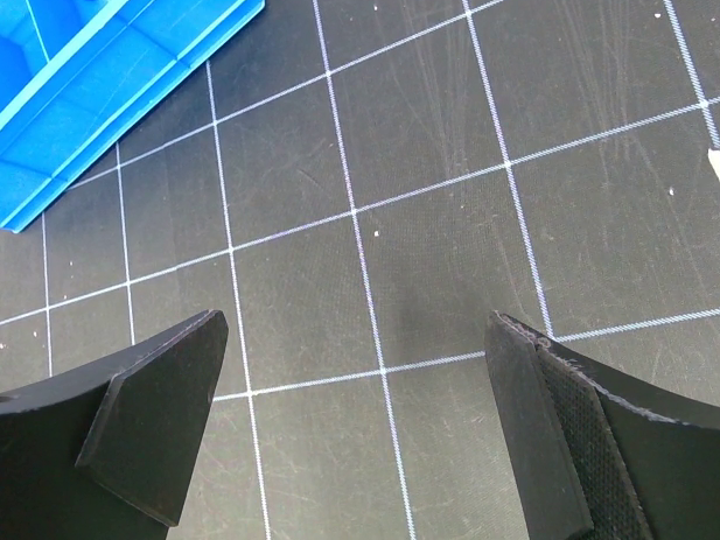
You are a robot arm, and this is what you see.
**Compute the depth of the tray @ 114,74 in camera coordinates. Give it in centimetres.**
In this image, the depth of the tray @ 114,74 is roughly 35.1 centimetres.

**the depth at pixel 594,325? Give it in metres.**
Along the camera's viewing axis, pixel 594,325 is 0.251 metres out.

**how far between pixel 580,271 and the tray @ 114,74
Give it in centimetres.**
The Euclidean distance from pixel 580,271 to the tray @ 114,74 measures 36.2 centimetres.

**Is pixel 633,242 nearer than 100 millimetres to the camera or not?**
no

